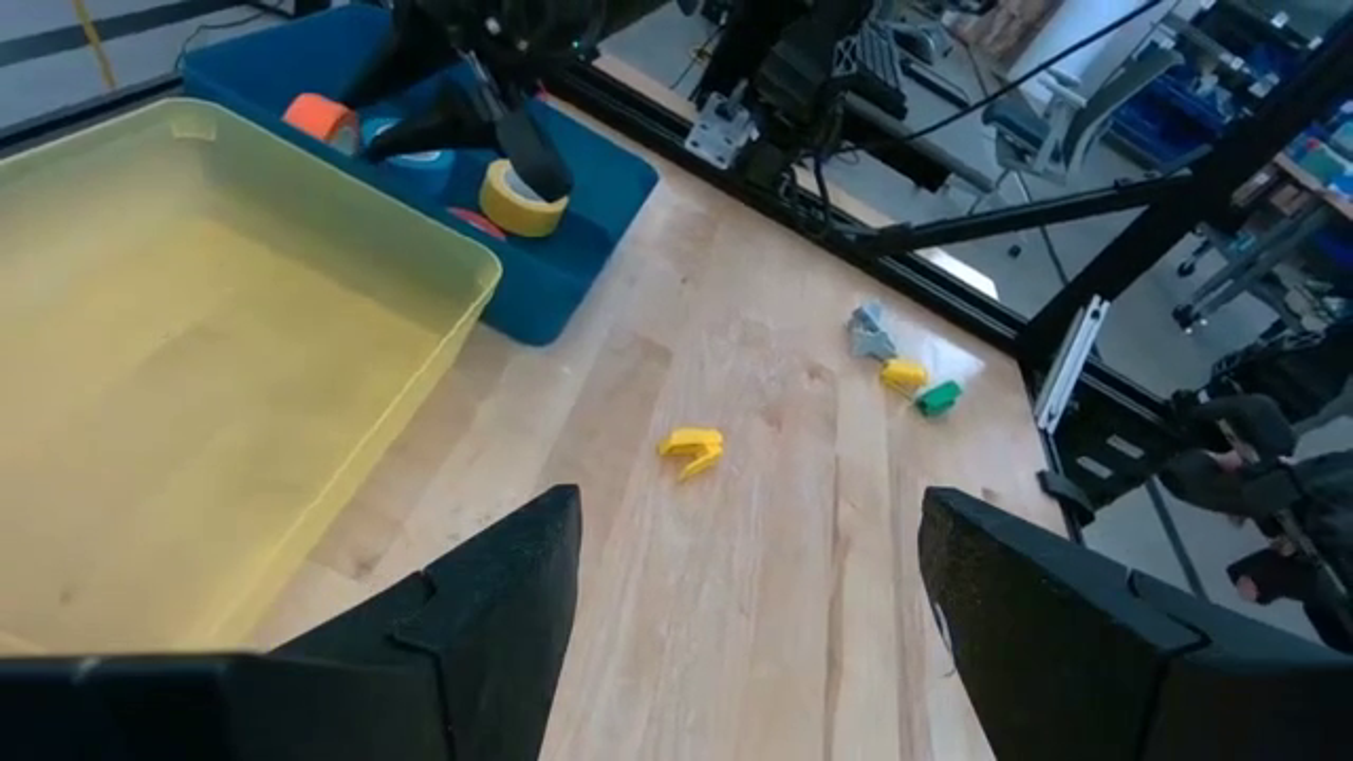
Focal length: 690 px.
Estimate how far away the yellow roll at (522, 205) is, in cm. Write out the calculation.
True span ≈ 5.7 cm
Edge pixels: (484, 182), (554, 225)
Span in the image = √((554 − 484)² + (225 − 182)²) = 82 px
Distance from the camera = focal length × true span ÷ span in the image = 690 × 5.7 ÷ 82 = 48.0 cm
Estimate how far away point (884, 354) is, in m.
0.618
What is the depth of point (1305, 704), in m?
0.047
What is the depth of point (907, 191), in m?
0.968
